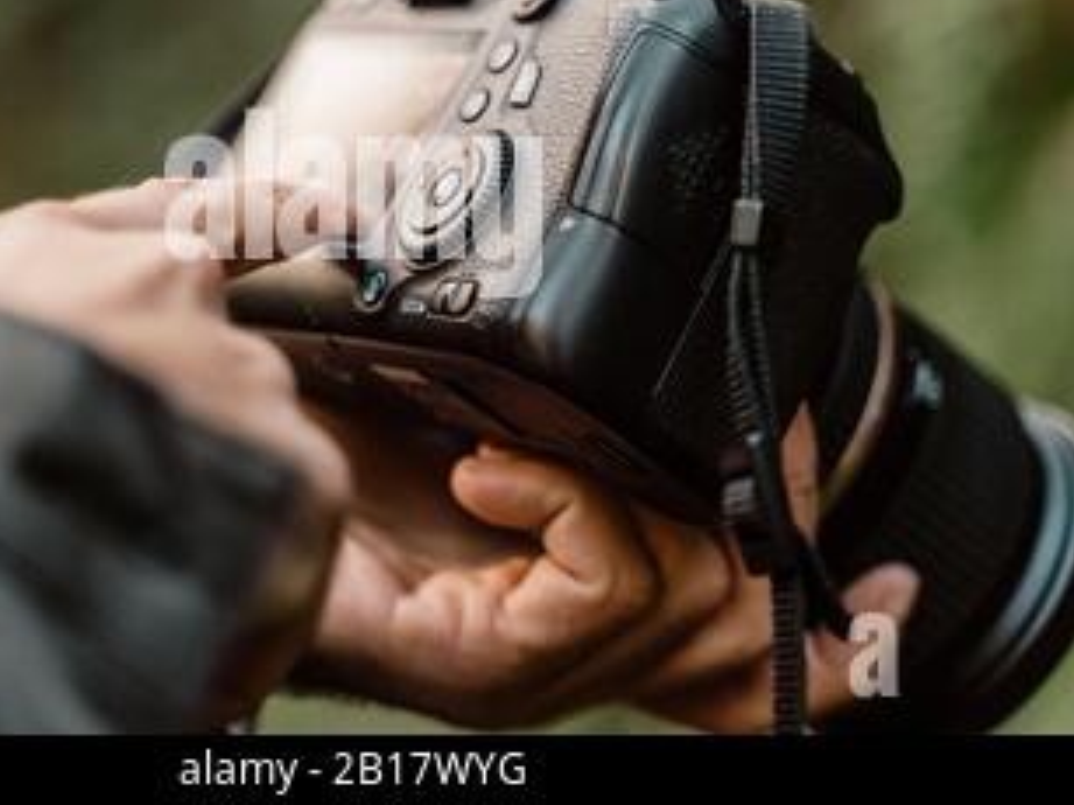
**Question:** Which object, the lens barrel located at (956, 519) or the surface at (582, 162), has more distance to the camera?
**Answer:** the lens barrel located at (956, 519)

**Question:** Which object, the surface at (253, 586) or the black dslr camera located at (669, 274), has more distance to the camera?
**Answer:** the black dslr camera located at (669, 274)

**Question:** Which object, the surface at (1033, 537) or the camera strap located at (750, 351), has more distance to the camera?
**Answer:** the surface at (1033, 537)

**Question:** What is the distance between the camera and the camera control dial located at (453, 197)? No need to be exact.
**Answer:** roughly 621 millimeters

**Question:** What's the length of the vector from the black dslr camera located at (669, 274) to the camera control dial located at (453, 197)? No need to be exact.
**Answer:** roughly 44 millimeters

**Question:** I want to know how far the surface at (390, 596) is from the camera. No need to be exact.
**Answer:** roughly 688 millimeters

